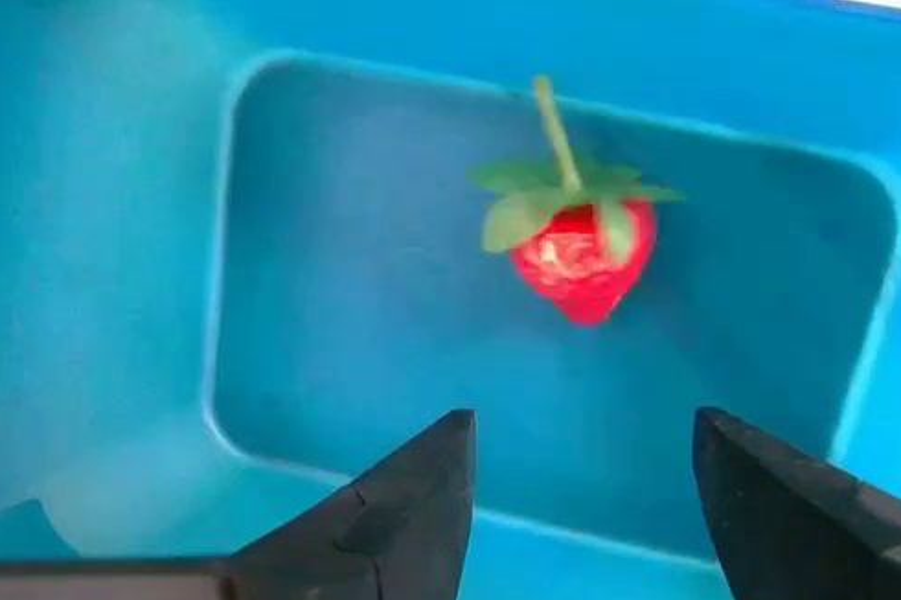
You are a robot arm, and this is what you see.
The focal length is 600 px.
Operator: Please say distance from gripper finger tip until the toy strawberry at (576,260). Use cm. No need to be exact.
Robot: 4
